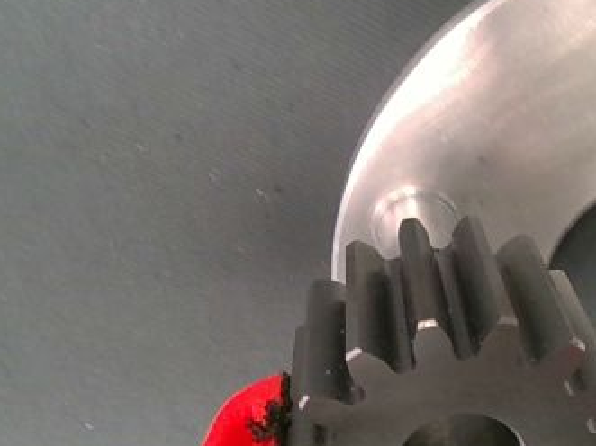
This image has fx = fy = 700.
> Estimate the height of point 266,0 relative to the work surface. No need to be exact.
0 centimetres
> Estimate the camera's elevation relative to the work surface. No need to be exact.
13 centimetres
